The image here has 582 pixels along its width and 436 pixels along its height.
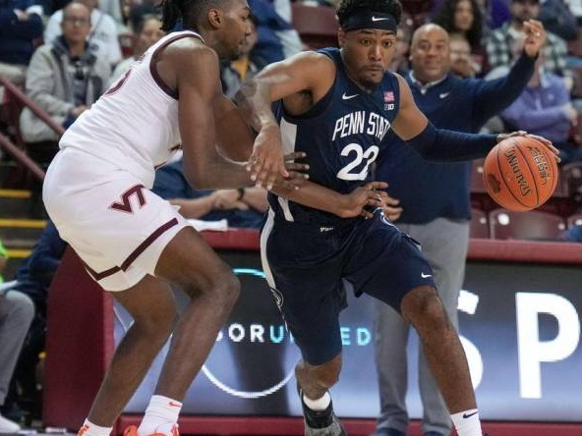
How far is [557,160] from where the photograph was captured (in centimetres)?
1139

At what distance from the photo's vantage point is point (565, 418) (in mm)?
14941

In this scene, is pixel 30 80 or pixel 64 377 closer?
pixel 64 377

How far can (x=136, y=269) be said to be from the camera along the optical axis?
9.77m

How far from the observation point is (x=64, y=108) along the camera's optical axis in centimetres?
1873

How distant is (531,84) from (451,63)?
3.53 m

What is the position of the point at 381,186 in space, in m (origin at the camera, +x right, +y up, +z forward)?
(0.37, 0.13, 10.52)

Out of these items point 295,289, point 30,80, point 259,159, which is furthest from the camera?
point 30,80

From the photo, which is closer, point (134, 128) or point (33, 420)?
point (134, 128)

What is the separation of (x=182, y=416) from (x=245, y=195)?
9.60ft

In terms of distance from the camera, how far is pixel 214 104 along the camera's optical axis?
10160 mm

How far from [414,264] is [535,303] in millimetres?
4307

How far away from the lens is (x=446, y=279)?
13714 mm

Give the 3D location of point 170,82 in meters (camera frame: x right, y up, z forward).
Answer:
(-0.46, 0.52, 9.83)

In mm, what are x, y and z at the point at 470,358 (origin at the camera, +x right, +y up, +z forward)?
(1034, -813, 14758)

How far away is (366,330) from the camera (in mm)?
14862

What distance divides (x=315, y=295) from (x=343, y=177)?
0.62 m

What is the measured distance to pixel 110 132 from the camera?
9.87 metres

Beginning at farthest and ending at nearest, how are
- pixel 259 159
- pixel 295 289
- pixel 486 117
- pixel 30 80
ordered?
pixel 30 80, pixel 486 117, pixel 295 289, pixel 259 159

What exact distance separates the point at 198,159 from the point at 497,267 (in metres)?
5.81

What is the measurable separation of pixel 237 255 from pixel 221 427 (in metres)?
1.04

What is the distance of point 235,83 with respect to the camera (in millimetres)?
19171

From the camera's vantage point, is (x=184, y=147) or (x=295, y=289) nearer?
(x=184, y=147)
